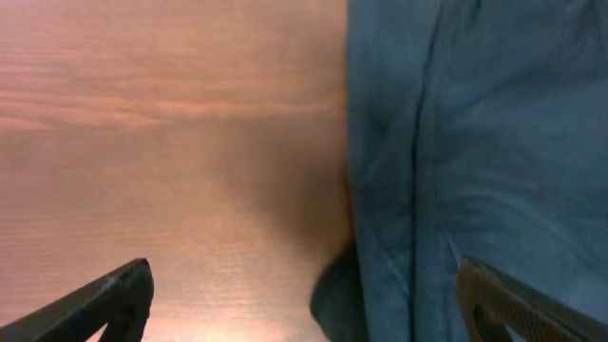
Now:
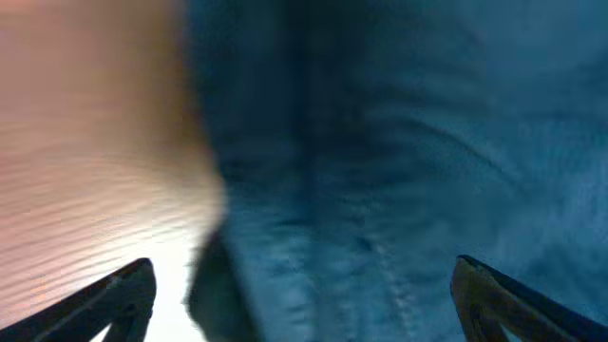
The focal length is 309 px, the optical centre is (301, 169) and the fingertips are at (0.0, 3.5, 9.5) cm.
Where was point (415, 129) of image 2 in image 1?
[491, 202]
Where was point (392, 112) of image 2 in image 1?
[474, 190]
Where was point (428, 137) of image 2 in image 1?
[500, 207]
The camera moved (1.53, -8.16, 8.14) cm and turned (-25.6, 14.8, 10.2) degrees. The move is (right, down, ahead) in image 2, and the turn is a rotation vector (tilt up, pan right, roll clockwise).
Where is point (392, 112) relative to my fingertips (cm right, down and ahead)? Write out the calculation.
In image 1: (474, 190)
Lens distortion: small
Without the rotation = (474, 190) rotated by (25.6, -14.8, -10.2) degrees = (379, 27)
Parallax in y = 27 - 112 = -85 px
Pixels from centre = 27 - 169 = -142 px
Depth = (focal length * move down - pixels from centre * move ahead) / parallax = (309 * (-8.16) - (-142) * 8.14) / (-85) = (-2521.44 - (-1155.88)) / (-85) = -1365.56 / (-85) = 16.1 cm
Right of the camera = (x - centre x) * depth / focal length = (392 - 301) * 16.1 / 309 = 4.7 cm
Down from the camera = (y - centre y) * depth / focal length = (112 - 169) * 16.1 / 309 = -3.0 cm
From the fingertips = (right, down, depth) - fingertips = (4.7, -3.0, 16.1) - (0.0, 3.5, 9.5) = (4.7, -6.5, 6.6) cm
Between the fingers? no
